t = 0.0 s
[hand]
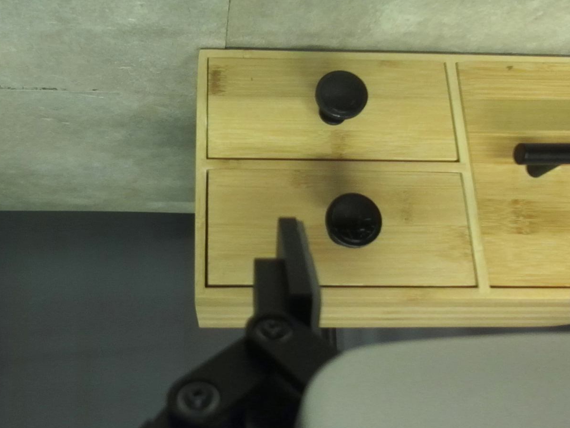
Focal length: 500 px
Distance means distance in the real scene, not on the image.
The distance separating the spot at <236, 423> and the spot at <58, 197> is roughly 56.5 cm.
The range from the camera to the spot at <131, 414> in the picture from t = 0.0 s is 62.2 cm.
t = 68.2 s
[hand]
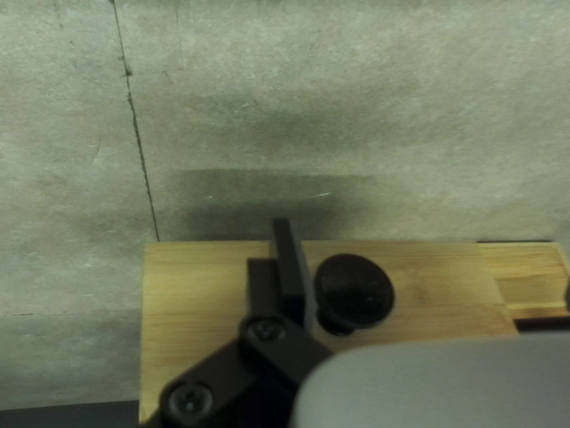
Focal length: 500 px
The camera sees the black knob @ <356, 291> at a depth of 19.1 cm.
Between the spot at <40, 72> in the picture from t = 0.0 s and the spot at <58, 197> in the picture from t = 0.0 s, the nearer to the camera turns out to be the spot at <40, 72> in the picture from t = 0.0 s.
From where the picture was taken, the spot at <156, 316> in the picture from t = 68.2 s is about 19.5 cm away.
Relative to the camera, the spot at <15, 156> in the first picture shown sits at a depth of 47.4 cm.
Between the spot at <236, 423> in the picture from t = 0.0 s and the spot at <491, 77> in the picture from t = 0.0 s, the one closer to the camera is the spot at <236, 423> in the picture from t = 0.0 s.
